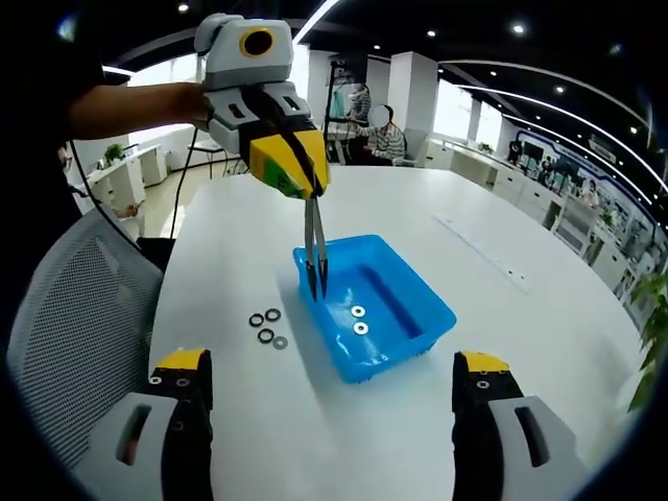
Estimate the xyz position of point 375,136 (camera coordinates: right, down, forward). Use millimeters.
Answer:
(424, -1278, 2102)

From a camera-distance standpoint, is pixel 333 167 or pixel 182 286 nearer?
pixel 182 286

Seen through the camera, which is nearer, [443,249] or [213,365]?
[213,365]

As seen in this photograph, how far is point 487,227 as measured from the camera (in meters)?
0.50

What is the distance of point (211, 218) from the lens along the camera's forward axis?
0.42 meters

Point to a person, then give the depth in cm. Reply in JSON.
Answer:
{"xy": [388, 129], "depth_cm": 194.0}

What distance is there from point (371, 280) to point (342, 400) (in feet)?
0.56

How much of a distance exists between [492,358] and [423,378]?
132mm

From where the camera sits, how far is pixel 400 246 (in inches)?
15.12

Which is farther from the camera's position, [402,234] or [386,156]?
[386,156]

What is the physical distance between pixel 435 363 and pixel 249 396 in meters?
0.19

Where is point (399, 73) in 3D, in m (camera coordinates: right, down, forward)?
(1.247, -3.568, 3.108)

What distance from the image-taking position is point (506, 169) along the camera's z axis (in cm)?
182.4

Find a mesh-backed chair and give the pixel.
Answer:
(73, 346)

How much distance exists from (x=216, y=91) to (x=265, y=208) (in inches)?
14.01

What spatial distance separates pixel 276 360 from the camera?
199 millimetres

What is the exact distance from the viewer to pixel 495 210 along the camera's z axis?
2.084 feet

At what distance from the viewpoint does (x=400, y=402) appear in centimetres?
16.9

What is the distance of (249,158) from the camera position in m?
0.12
